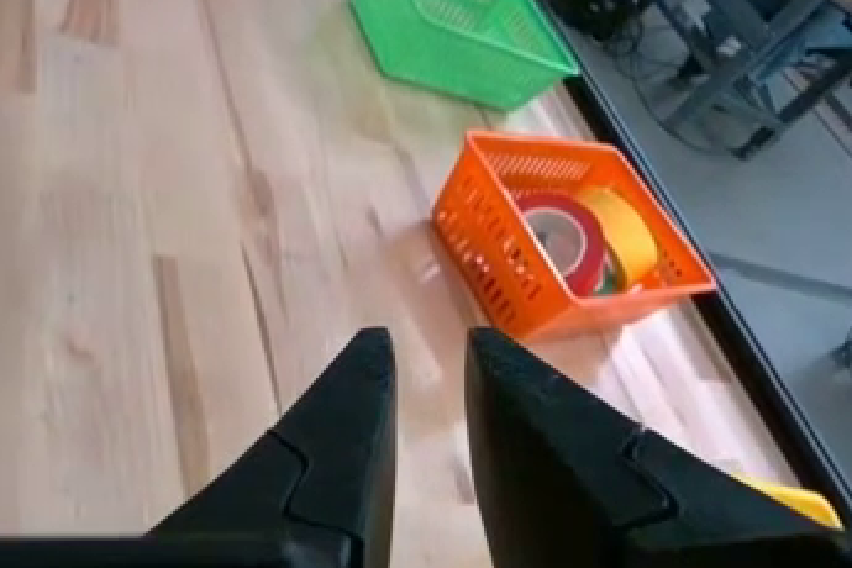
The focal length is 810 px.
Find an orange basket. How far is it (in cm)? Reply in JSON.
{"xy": [492, 255], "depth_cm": 41.6}
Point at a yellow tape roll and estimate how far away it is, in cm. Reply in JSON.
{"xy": [630, 240], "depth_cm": 46.1}
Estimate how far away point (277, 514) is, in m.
0.06
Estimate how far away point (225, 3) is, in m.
0.49
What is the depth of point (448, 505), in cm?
33.1
